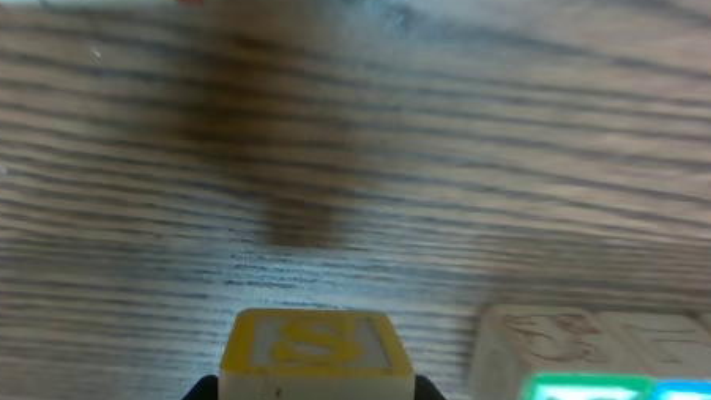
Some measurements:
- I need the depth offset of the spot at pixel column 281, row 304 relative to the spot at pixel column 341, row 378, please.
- 6 centimetres.
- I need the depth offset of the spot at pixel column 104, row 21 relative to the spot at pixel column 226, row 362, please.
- 3 centimetres.
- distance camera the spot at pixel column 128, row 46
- 11 centimetres.
